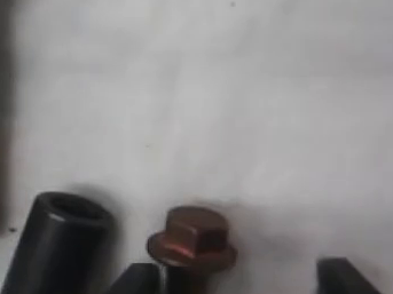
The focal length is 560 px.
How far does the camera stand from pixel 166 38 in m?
0.129

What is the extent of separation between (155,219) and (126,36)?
4.3cm

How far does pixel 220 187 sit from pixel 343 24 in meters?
0.046

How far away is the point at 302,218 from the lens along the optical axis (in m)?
0.130

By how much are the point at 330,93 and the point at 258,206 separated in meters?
0.031

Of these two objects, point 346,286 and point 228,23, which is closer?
point 346,286

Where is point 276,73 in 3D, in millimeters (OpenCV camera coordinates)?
(18, -17, 127)

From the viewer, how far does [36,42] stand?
0.132 metres

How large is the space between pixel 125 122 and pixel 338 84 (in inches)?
1.96

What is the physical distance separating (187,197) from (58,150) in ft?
0.105

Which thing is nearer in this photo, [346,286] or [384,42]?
[346,286]

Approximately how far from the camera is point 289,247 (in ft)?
0.428

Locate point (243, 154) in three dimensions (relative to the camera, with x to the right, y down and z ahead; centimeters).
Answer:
(1.1, 0.2, 12.9)

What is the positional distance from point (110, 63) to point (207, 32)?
0.023 m

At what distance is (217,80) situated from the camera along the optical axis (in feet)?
0.422

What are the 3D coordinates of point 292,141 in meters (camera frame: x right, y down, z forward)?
(0.022, -0.001, 0.128)

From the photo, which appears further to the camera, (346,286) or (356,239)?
(356,239)

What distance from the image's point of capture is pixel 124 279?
10.7 cm

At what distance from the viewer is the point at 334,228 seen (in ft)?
0.423

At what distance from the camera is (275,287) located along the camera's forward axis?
0.132 metres

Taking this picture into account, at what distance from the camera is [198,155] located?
0.131 m
